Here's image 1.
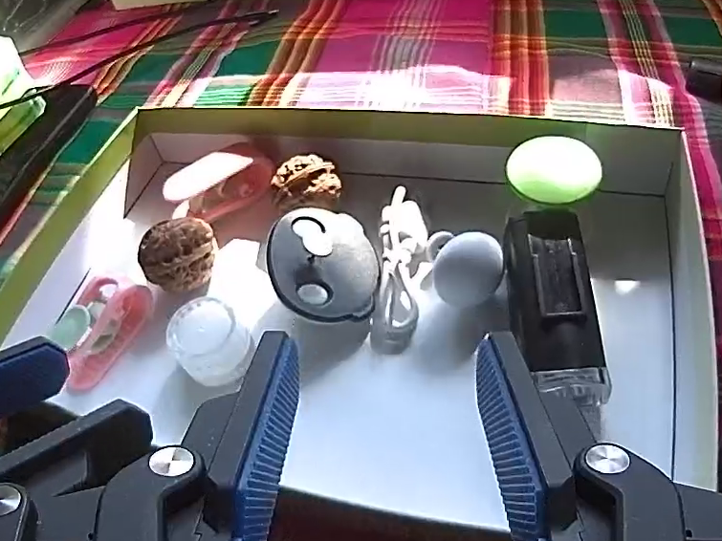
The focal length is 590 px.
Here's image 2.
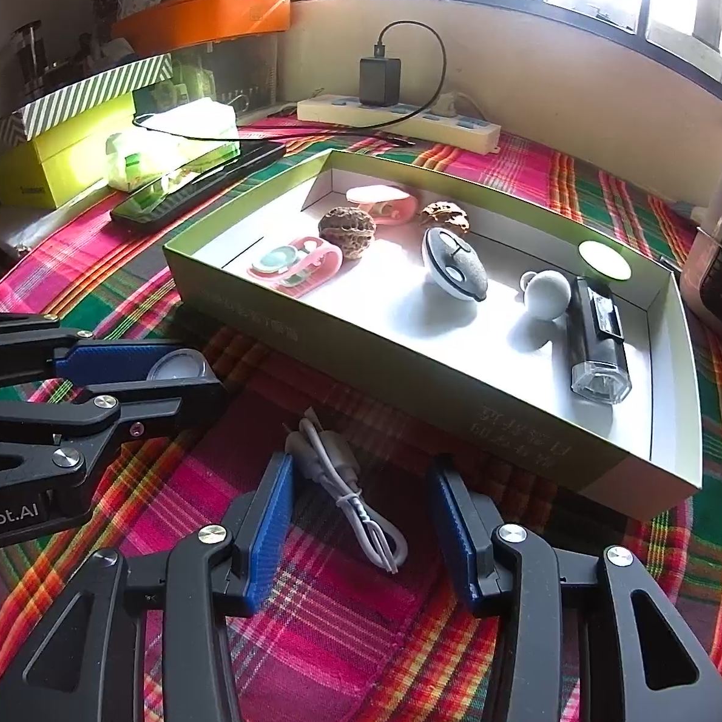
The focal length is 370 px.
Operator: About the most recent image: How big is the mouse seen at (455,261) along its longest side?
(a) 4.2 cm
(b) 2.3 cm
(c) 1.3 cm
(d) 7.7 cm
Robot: a
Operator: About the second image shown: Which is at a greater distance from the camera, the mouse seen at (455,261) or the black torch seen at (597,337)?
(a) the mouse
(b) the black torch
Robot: a
